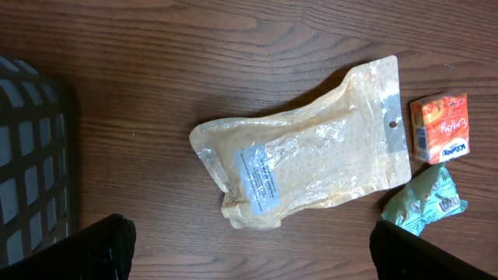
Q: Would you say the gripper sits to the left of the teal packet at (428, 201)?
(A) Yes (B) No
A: A
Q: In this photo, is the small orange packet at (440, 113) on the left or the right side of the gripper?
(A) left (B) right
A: B
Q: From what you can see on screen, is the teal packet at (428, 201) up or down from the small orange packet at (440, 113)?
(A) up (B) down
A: B
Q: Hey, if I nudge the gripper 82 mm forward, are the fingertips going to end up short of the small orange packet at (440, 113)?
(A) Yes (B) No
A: A
